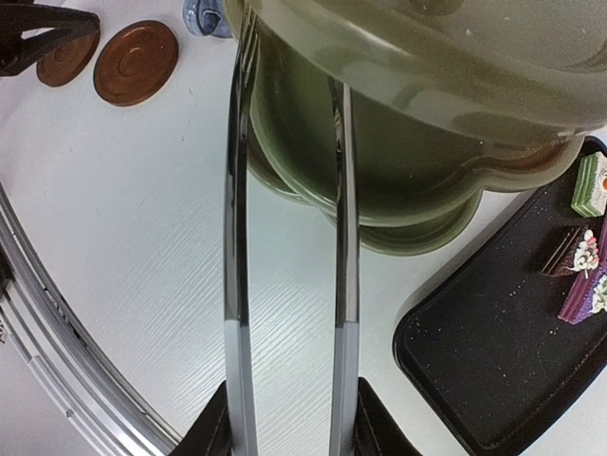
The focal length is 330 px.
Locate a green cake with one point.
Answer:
(590,184)

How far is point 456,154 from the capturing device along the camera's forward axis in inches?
6.19

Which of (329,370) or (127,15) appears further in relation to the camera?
(127,15)

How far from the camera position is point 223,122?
0.991ft

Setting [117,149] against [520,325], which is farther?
[117,149]

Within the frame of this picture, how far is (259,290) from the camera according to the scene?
0.295 meters

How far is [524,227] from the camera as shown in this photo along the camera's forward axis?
27.8 cm

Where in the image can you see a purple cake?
[586, 285]

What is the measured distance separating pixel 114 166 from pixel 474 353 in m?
0.422

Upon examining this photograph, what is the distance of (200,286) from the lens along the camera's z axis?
299mm

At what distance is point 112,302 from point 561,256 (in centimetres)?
47.0

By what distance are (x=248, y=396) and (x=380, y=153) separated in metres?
0.132

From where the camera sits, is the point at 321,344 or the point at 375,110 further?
the point at 321,344

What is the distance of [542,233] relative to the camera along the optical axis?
0.908 ft

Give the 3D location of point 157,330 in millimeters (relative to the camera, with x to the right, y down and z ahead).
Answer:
(-142, 103, 301)

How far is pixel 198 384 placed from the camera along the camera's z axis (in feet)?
0.975

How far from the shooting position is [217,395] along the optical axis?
0.268 ft

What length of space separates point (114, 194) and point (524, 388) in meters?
0.496

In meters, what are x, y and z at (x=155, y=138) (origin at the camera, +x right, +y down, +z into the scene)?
(-0.146, -0.093, 0.307)
